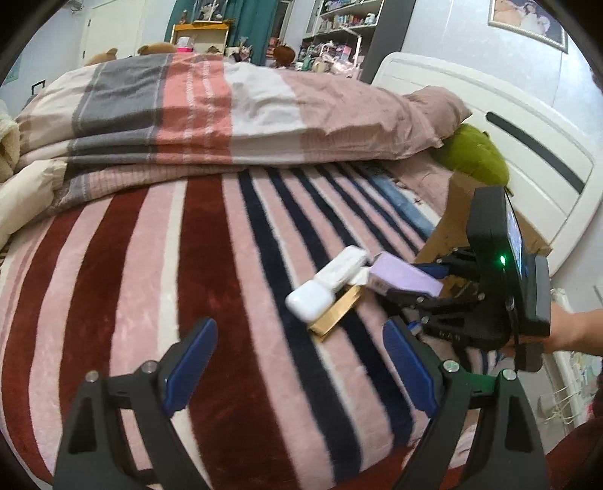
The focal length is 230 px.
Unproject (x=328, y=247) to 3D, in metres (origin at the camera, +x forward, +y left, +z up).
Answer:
(0.347, -0.042, 0.011)

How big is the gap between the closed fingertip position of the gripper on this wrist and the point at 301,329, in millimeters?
116

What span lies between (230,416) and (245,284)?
0.489 feet

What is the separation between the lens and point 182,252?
271 mm

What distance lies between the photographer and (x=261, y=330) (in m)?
0.224

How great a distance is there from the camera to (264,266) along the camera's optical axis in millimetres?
290

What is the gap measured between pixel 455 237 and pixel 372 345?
0.636 feet

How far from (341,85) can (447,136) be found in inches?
15.96

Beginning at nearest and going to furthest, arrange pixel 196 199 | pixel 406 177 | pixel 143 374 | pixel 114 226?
pixel 143 374 < pixel 114 226 < pixel 196 199 < pixel 406 177

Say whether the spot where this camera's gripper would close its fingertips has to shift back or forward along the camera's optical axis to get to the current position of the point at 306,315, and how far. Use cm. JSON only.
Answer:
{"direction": "forward", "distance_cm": 11.2}

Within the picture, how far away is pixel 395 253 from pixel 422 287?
15.3 cm

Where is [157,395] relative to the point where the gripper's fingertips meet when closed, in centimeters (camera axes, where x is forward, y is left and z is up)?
(-7.5, 4.7, -1.2)

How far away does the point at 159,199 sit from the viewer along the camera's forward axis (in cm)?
34.0

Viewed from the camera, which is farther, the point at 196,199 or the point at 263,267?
the point at 196,199

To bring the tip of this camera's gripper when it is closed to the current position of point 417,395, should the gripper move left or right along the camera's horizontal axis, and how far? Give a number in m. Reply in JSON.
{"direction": "right", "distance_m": 0.045}

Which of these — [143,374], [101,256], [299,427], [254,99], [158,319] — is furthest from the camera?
[254,99]

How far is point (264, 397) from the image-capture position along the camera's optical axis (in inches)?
6.82

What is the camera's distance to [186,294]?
0.230m

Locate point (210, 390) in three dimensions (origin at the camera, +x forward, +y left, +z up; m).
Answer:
(0.165, 0.079, -0.118)

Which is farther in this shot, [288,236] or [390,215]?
[390,215]

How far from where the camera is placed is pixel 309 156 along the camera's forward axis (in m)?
0.500

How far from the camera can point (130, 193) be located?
33.1 centimetres

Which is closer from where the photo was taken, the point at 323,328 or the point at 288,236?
the point at 323,328

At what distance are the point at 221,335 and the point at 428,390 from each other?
0.634 ft

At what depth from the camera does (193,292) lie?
0.770ft

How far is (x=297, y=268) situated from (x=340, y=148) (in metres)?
0.366

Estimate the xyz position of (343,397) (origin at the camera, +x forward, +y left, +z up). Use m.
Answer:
(0.189, -0.041, -0.136)
